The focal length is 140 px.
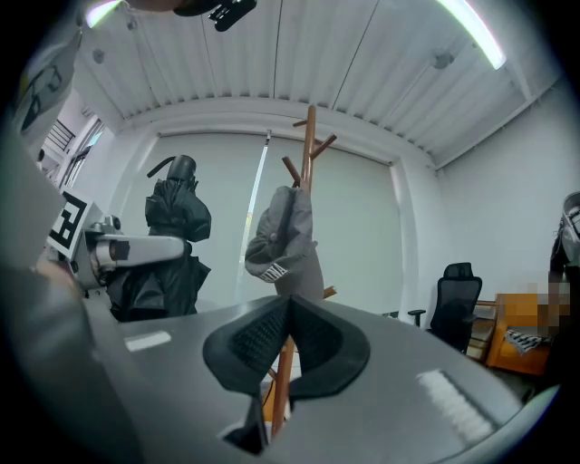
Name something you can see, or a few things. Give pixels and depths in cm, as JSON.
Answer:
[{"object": "free peg", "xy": [326, 142], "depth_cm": 33.5}]

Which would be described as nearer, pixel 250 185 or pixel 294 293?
pixel 294 293

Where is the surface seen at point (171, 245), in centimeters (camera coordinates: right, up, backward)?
(-13.6, -1.9, -12.5)

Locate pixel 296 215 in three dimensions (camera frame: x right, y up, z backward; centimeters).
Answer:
(0.9, 2.6, -25.6)

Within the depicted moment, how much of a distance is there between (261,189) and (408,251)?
1753 mm

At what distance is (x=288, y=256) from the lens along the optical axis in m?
0.217

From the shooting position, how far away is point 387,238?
136.1 cm

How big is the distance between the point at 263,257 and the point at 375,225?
4.934 feet

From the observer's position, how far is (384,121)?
1.335 meters

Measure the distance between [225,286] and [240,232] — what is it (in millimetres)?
486

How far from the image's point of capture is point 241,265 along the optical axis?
1096mm

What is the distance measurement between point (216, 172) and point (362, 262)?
1744 millimetres

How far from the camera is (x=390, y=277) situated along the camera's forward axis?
126.1cm

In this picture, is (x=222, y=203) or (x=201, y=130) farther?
(x=201, y=130)

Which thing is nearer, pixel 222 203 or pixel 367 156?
pixel 222 203

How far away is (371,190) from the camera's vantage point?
1.480 metres

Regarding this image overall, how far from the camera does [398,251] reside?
134.7 centimetres

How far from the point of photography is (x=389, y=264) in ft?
4.246
